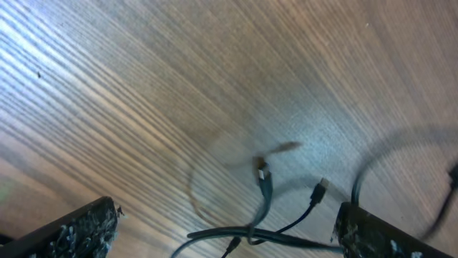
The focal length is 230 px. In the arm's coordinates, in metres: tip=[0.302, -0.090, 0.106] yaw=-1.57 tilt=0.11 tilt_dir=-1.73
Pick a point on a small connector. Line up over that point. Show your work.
Small connector: at (320, 189)
Spot straight below the gripper: (213, 105)
Error right in the picture ≈ 0.119 m
Error up in the picture ≈ -0.105 m
Picture right, in the arm's axes = (cos(yaw), sin(yaw)) = (cos(-1.57), sin(-1.57)) = (0.001, -1.000)
Picture up, in the arm's axes = (-sin(yaw), cos(yaw)) = (1.000, 0.001)
Move = error right × picture right + error up × picture up = 0.119 × (0.001, -1.000) + (-0.105) × (1.000, 0.001) = (-0.105, -0.119) m
Goal = tip + move = (0.302, -0.090) + (-0.105, -0.119) = (0.197, -0.209) m
Length of the move = √((-0.105)² + (-0.119)²) = 0.159 m
Lined up already (within 0.02 m)? 0.159 ≥ 0.02, so no
